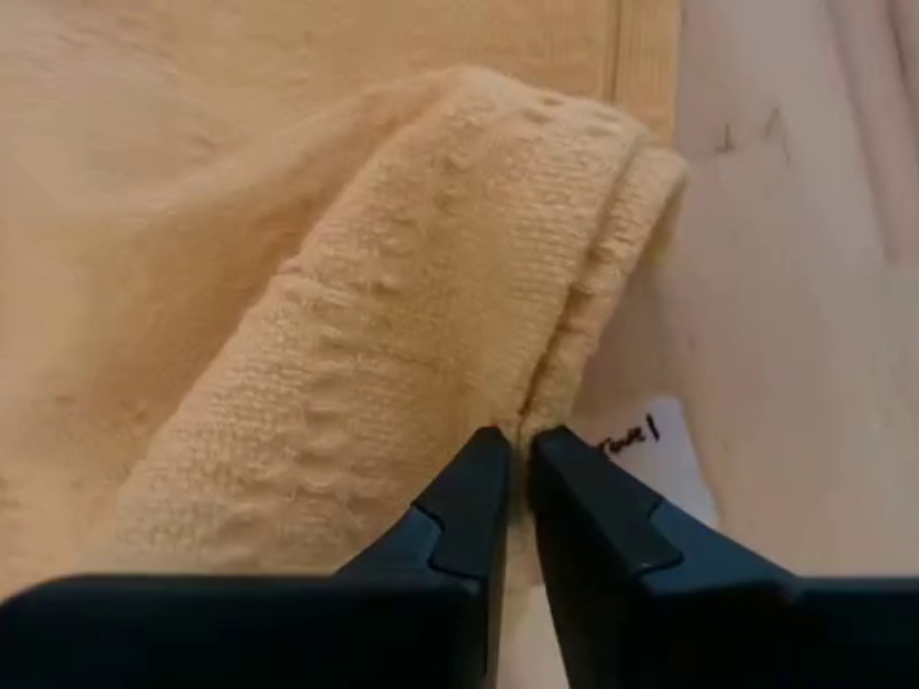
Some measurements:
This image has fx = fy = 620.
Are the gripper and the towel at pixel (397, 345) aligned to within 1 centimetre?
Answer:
No
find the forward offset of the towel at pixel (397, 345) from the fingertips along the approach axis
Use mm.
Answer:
10
